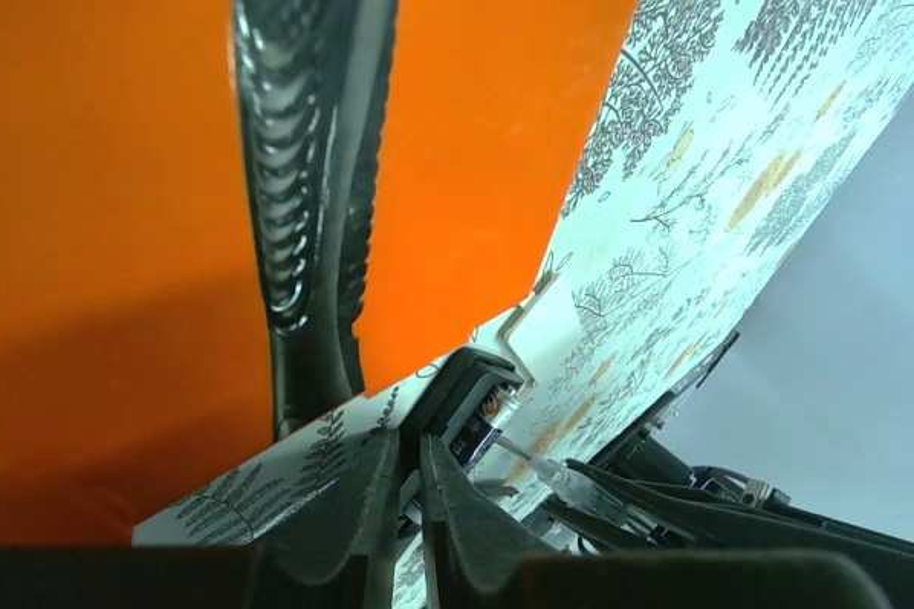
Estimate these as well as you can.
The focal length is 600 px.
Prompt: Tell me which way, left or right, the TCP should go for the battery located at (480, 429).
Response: right

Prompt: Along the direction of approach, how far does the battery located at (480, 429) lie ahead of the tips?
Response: 0.6 cm

